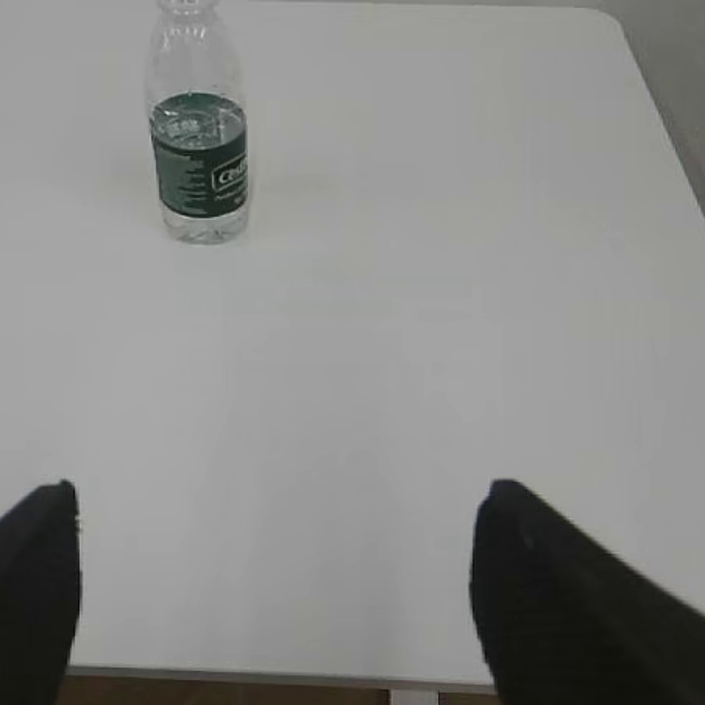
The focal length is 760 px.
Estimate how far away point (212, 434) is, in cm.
42.4
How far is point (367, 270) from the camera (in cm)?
50.6
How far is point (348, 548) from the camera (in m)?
0.38
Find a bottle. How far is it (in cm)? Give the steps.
Pixel: (192, 70)
Edge pixels: (150, 125), (244, 117)
Span in the image = sqrt((244 - 150)^2 + (125 - 117)^2) = 94 px
Real span: about 5.6 cm
Depth = focal length * real span / span in the image = 760 * 5.6 / 94 = 45.3 cm
